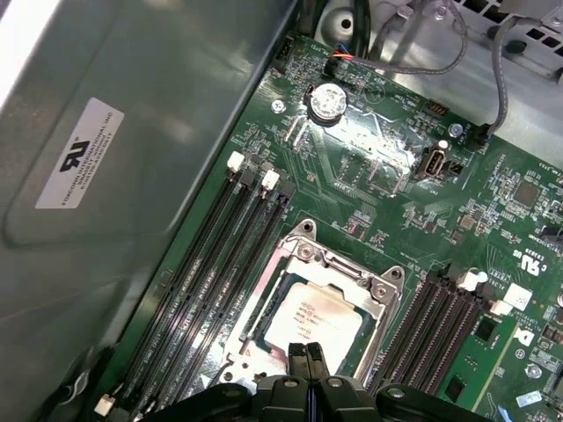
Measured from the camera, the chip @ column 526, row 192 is nineteen centimetres away.
